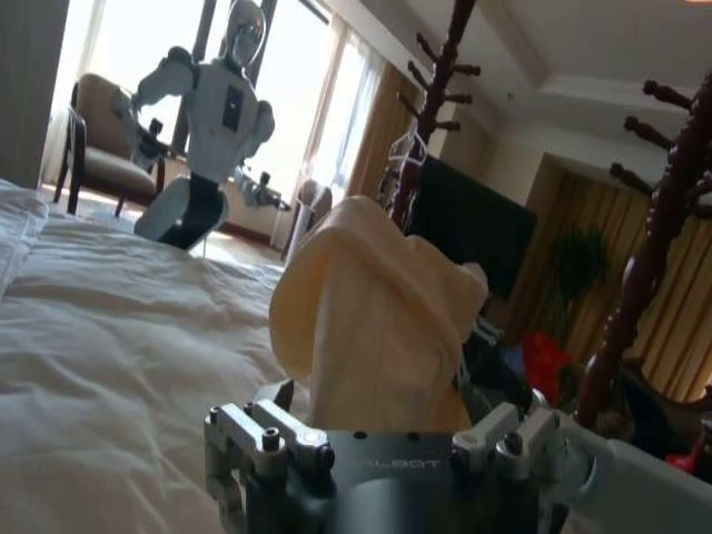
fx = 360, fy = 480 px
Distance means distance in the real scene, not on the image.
Prompt: What is the Euclidean distance between the spot at (137,50) and the spot at (58,26)?
Response: About 0.80 m, straight-line.

Prompt: Quick check: how far is the spot at (203,333) from the spot at (117,59)?
Response: Best guess: 3.07 m.

Prompt: Kindly provide the distance between the spot at (348,59) and the spot at (282,107).
Response: 0.91 m or so.

Prompt: Next: the spot at (203,333) or the spot at (348,59), which is closer to the camera?
Response: The spot at (203,333) sits closer.

Prompt: whats closer to the camera the spot at (137,50) or the spot at (58,26)
Response: The spot at (58,26).

Prompt: Could you figure out which of the spot at (76,471) and the spot at (117,59) is farther away?
Response: The spot at (117,59) is more distant.

Prompt: Depth to the spot at (282,107), please.
Response: Close to 4.30 m.

